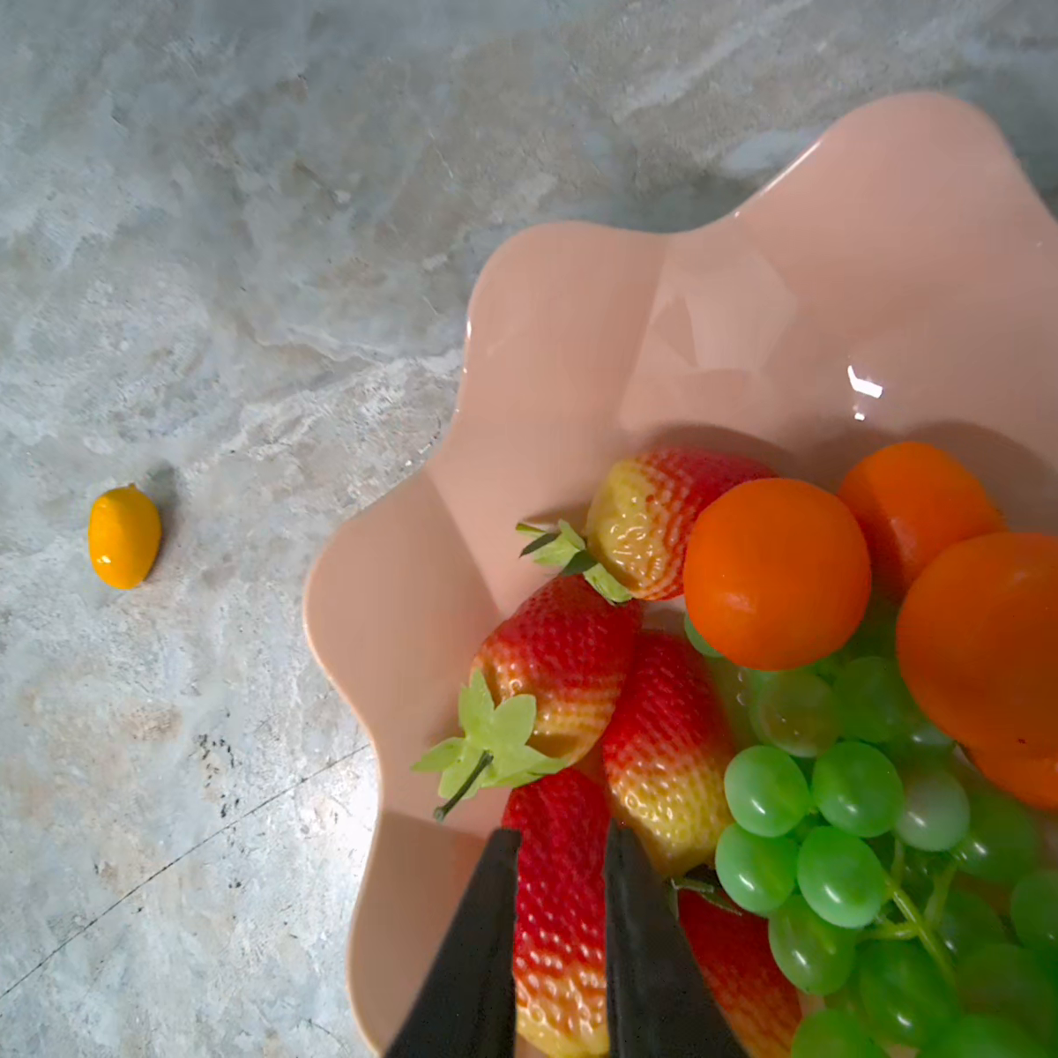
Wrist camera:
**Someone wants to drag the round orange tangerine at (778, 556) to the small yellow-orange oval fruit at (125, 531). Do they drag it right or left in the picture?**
left

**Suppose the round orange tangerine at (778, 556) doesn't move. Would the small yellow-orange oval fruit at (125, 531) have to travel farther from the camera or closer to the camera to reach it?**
closer

